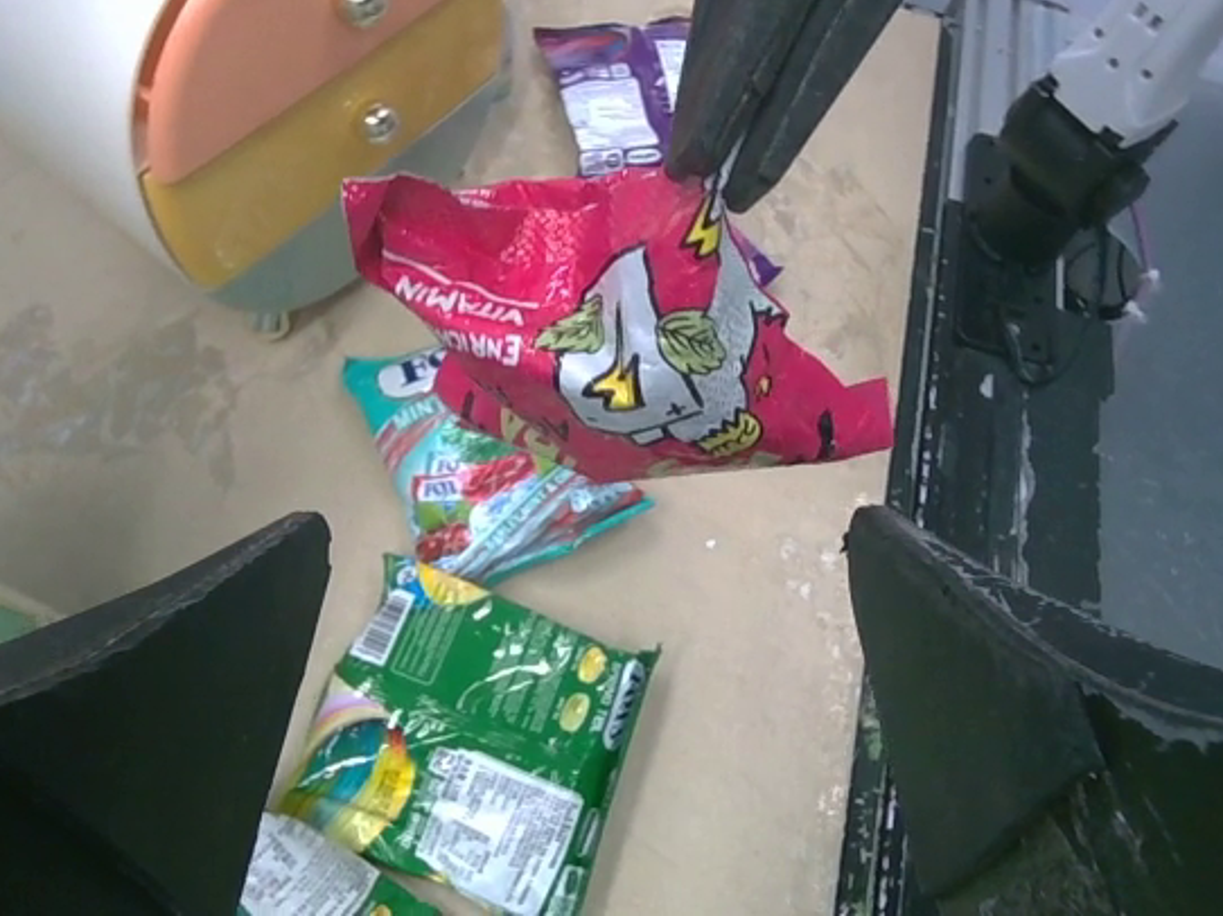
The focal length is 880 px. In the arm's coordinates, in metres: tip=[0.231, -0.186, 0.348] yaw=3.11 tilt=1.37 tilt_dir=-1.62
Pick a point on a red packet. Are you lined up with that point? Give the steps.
Red packet: at (614, 339)
Spot straight below the gripper: (585, 529)
Gap right in the picture ≈ 0.001 m
Gap up in the picture ≈ 0.012 m
Picture right, in the arm's axes = (cos(yaw), sin(yaw)) = (cos(3.11), sin(3.11)) = (-1.000, 0.032)
Picture up, in the arm's axes = (-sin(yaw), cos(yaw)) = (-0.032, -1.000)
Move = gap right × picture right + gap up × picture up = 0.001 × (-1.000, 0.032) + 0.012 × (-0.032, -1.000) = (-0.001, -0.012) m
Goal = tip + move = (0.231, -0.186) + (-0.001, -0.012) = (0.230, -0.198) m
Length of the move = √((-0.001)² + (-0.012)²) = 0.012 m
Lined up (within 0.02 m)? 0.012 < 0.02, so yes
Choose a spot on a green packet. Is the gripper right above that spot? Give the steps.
Green packet: at (474, 723)
Spot straight below the gripper: (585, 529)
Gap right in the picture ≈ -0.033 m
Gap up in the picture ≈ 0.019 m, after correcting for the viewing angle (in raw pixels, the point is below the landing spot)
Picture right, in the arm's axes = (cos(yaw), sin(yaw)) = (cos(3.11), sin(3.11)) = (-1.000, 0.032)
Picture up, in the arm's axes = (-sin(yaw), cos(yaw)) = (-0.032, -1.000)
Move = gap right × picture right + gap up × picture up = -0.033 × (-1.000, 0.032) + 0.019 × (-0.032, -1.000) = (0.032, -0.020) m
Goal = tip + move = (0.231, -0.186) + (0.032, -0.020) = (0.263, -0.206) m
Length of the move = √(0.032² + (-0.020)²) = 0.038 m
Lined up (within 0.02 m)? 0.038 ≥ 0.02, so no
